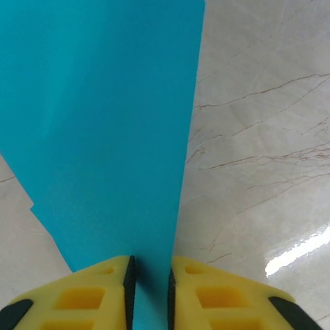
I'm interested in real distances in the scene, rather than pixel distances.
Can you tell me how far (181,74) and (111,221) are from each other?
64 mm

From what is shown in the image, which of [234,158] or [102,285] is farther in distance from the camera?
[234,158]

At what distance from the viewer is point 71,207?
112 millimetres

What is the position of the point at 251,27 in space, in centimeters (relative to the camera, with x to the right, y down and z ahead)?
(3.2, -5.1, 10.4)

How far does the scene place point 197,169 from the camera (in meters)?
0.107

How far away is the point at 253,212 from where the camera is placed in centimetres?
10.6

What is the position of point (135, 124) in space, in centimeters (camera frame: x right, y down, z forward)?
(-1.1, -1.6, 10.7)

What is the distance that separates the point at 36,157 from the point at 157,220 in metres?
0.058

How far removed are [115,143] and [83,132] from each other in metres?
0.014

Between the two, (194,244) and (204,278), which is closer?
(204,278)

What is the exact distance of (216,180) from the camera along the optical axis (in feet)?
0.350

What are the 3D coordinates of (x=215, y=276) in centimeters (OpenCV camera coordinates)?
(1.3, 3.0, 7.4)

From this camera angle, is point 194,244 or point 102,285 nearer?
point 102,285

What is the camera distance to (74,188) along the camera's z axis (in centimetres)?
11.2

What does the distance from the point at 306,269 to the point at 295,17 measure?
0.093m

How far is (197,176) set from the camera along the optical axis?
0.352 feet

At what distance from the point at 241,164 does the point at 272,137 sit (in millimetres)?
15

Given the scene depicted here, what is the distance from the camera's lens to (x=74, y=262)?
0.113 metres

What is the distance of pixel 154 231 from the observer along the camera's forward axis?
108 millimetres

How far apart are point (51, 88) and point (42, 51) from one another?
0.016 meters

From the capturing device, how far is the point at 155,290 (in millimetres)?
97
